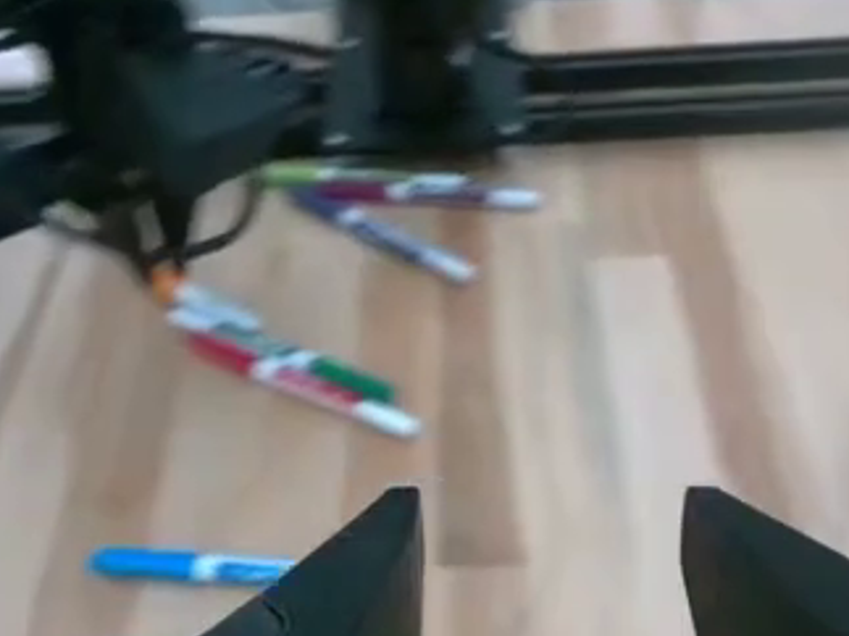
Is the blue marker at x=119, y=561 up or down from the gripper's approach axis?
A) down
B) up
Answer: A) down
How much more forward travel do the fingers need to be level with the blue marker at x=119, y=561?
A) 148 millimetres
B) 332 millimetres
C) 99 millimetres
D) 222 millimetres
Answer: D) 222 millimetres
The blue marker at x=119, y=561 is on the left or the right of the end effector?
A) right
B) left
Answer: B) left
